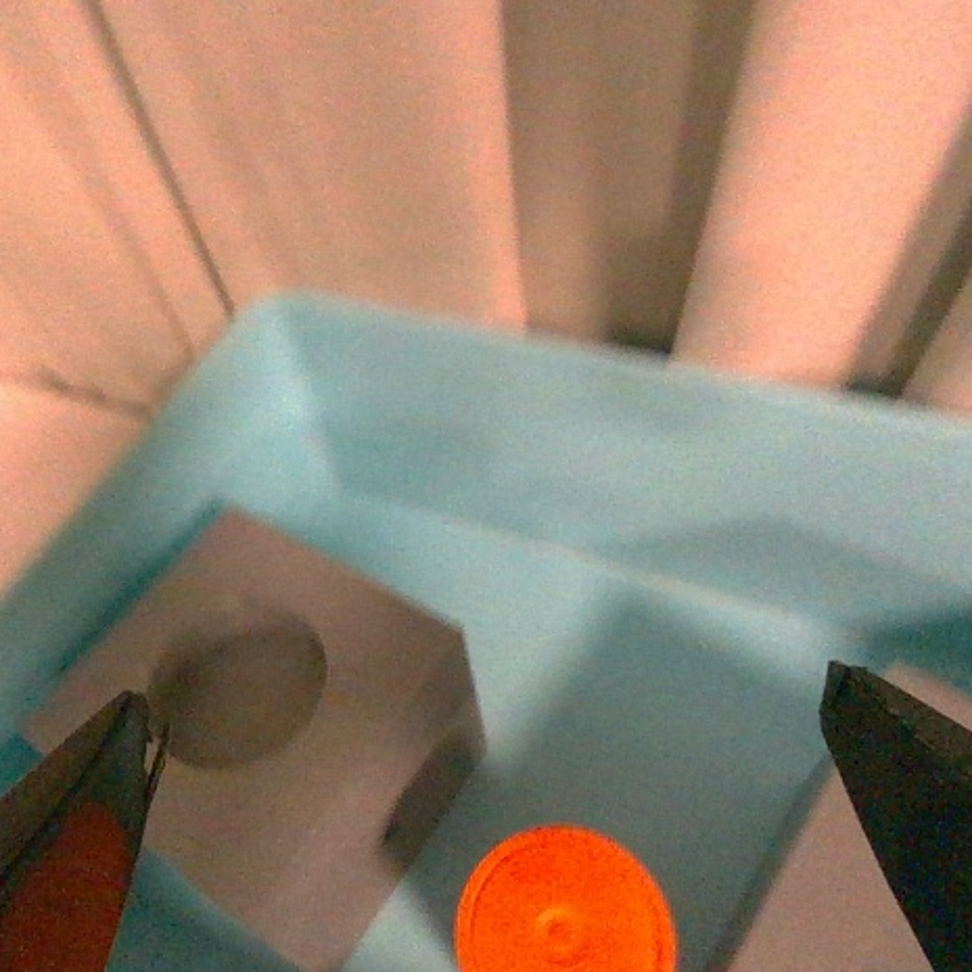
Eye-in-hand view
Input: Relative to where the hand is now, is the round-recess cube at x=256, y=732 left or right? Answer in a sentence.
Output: With respect to the fingers, the round-recess cube at x=256, y=732 is located on the left.
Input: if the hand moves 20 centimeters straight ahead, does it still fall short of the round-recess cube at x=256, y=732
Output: No
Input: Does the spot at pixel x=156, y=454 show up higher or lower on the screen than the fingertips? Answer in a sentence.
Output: The spot at pixel x=156, y=454 is higher in the photo.
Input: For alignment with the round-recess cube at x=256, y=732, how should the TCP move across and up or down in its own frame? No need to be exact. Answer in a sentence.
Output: To line the gripper up with the round-recess cube at x=256, y=732 in its own frame, it should move 4 centimeters to the left and 9 centimeters down.
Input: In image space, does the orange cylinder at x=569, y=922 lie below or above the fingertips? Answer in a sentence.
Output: The orange cylinder at x=569, y=922 appears below the fingertips in the picture.
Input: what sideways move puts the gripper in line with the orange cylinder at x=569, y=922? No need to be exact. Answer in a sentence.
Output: I need to move sideways to line up with the orange cylinder at x=569, y=922, and the move is 3 centimeters to the right.
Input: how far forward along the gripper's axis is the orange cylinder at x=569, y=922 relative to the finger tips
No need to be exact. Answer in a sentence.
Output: Looking down the gripper's axis, the fingertips are behind the orange cylinder at x=569, y=922 by 3 centimeters.
